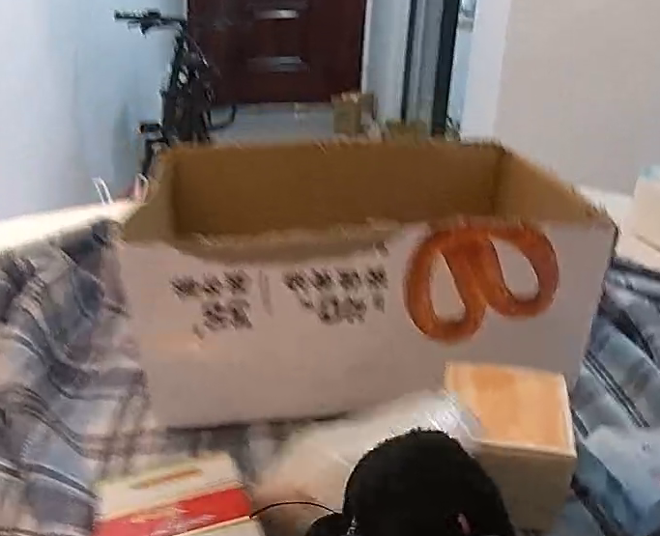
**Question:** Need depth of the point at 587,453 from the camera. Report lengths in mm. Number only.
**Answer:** 189

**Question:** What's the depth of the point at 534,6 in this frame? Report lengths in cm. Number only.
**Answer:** 138.5

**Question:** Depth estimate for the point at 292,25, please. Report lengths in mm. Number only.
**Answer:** 3838

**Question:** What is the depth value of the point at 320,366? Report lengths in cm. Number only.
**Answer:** 25.5

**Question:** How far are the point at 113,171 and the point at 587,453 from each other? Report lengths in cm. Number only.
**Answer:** 235.7

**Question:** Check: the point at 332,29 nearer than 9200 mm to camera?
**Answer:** yep

